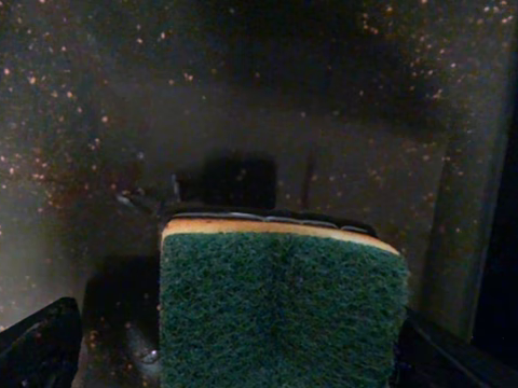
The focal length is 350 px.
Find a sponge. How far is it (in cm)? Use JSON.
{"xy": [280, 302], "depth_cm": 7.3}
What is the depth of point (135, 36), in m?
0.10
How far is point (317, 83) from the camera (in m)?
0.10
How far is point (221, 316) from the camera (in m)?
0.07
